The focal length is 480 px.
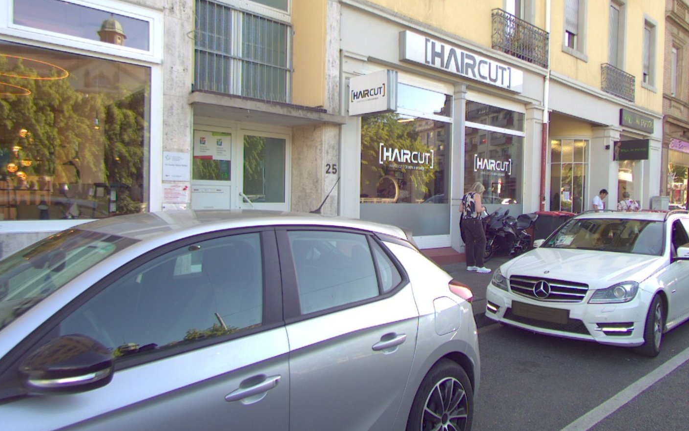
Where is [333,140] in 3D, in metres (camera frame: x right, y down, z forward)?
(-0.18, -1.15, 7.76)

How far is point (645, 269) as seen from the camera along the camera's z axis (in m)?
4.93

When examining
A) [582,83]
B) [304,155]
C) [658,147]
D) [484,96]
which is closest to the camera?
[304,155]

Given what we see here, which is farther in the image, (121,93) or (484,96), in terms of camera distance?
(484,96)

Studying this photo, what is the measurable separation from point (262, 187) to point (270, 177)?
0.31 metres

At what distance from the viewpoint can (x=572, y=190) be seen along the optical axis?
17.0 metres

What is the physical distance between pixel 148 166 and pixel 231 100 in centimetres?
131

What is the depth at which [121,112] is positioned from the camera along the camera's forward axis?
25.0ft

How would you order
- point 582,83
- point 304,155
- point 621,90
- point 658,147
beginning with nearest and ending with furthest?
1. point 304,155
2. point 582,83
3. point 621,90
4. point 658,147

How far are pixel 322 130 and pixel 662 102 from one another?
1594 centimetres

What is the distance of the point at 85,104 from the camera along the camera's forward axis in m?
9.32

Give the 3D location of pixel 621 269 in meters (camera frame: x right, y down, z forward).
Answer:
(2.83, 0.53, 4.94)

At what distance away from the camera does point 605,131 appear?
15.1 m

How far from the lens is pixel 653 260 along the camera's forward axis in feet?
16.9

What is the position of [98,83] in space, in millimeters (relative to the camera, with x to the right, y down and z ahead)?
(-4361, -2254, 8567)

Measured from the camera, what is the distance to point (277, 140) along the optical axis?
28.6ft

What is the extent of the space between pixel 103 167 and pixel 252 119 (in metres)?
2.80

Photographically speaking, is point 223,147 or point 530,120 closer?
point 223,147

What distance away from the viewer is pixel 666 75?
1783cm

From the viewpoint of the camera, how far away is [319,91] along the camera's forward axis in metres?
7.71

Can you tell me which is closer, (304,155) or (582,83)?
(304,155)

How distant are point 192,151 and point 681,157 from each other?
64.4 feet

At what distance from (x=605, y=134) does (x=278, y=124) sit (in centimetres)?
1172
